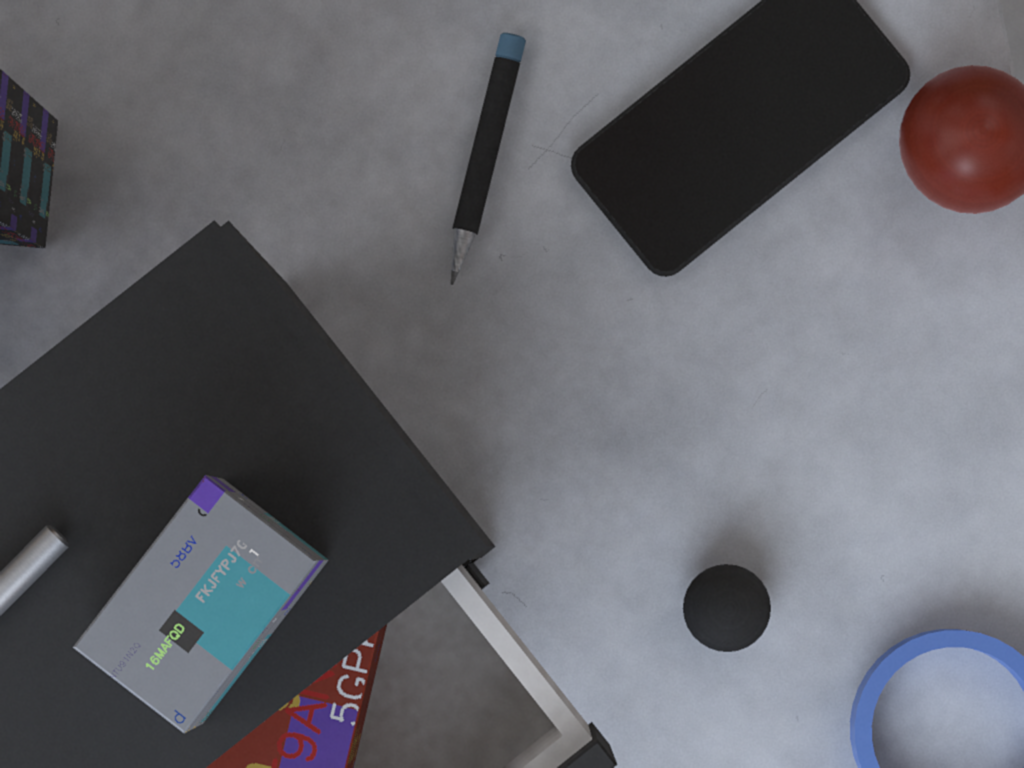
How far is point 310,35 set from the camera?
156.3cm

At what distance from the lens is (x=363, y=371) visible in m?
1.555

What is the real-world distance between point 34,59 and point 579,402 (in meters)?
0.298

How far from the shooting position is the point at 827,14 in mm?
1553

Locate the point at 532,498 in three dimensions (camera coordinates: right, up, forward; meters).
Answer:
(0.009, -0.053, 1.552)

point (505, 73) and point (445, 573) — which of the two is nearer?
point (445, 573)

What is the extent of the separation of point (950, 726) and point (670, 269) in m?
0.245

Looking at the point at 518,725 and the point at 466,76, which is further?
the point at 466,76

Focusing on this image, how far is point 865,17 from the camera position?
1553 mm

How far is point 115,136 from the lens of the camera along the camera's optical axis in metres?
1.561

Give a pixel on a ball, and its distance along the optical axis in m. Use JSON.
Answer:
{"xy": [966, 139], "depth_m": 1.492}

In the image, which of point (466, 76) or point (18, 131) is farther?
point (466, 76)

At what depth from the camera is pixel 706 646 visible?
1525 mm

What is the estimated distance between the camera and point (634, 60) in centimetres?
156.1

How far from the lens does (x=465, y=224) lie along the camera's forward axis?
60.85 inches

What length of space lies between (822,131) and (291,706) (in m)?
0.405

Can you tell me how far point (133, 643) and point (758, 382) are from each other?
1.482ft

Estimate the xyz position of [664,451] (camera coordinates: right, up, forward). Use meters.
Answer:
(0.070, -0.031, 1.552)
